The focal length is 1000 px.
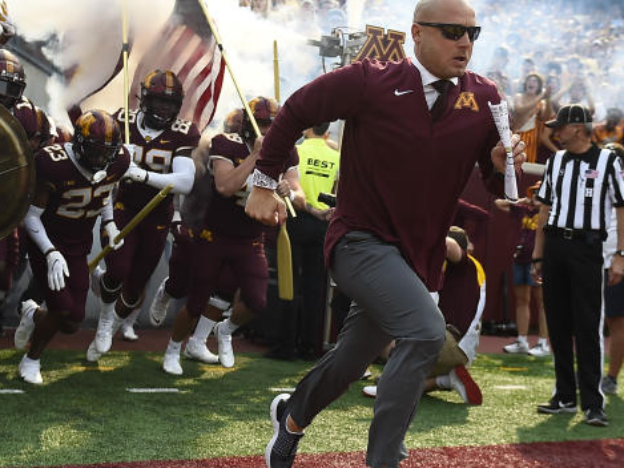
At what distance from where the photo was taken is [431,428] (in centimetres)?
593

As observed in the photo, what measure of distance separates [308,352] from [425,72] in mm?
4697

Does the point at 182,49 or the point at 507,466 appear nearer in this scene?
the point at 507,466

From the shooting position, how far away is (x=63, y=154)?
635 centimetres

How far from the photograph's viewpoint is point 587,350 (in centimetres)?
658

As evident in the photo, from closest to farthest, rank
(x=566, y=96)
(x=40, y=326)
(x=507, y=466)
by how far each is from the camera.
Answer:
1. (x=507, y=466)
2. (x=40, y=326)
3. (x=566, y=96)

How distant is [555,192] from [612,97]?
50.8 ft

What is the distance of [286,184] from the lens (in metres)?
6.85

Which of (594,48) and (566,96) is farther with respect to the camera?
(594,48)

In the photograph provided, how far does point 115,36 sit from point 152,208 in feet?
8.72

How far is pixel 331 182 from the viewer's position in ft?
26.0

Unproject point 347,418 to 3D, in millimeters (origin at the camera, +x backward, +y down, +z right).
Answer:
(-6024, 1103, 213)

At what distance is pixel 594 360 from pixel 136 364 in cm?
316

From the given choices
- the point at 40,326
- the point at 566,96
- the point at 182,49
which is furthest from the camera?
the point at 566,96

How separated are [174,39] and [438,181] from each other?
4217 mm

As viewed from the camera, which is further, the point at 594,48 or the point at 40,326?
the point at 594,48

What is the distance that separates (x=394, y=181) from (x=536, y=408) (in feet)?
11.5

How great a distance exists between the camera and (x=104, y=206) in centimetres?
669

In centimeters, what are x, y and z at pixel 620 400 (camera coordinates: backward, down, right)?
(-758, 124, 230)

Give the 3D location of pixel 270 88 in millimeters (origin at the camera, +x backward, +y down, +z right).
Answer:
(-14445, -2109, -599)

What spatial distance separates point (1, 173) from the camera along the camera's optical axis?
18.5 feet

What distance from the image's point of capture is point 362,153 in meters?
3.90

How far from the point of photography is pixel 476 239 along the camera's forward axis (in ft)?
34.6
